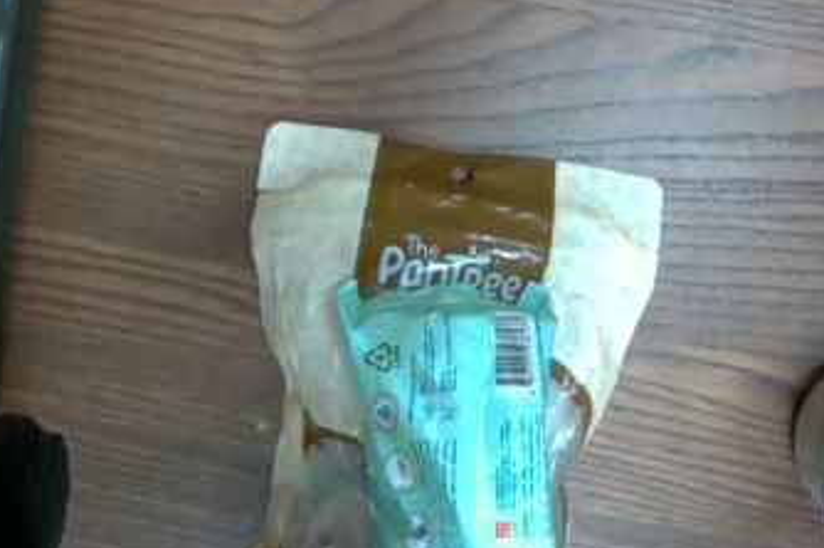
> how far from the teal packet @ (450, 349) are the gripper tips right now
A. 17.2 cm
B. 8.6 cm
A
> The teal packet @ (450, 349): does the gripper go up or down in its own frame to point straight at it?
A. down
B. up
A
